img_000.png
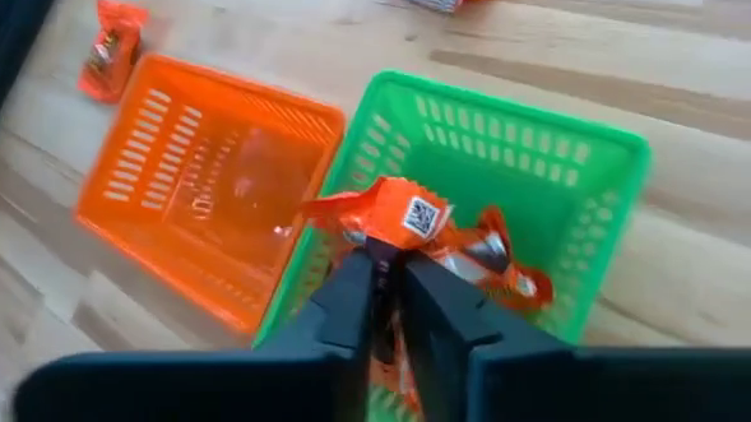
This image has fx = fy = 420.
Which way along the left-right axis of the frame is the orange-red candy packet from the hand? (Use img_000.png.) Left
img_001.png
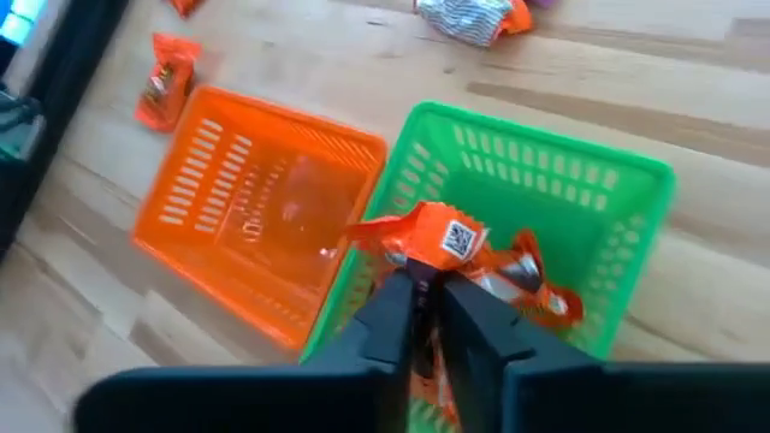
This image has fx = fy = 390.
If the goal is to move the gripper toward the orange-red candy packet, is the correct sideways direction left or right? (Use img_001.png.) Left
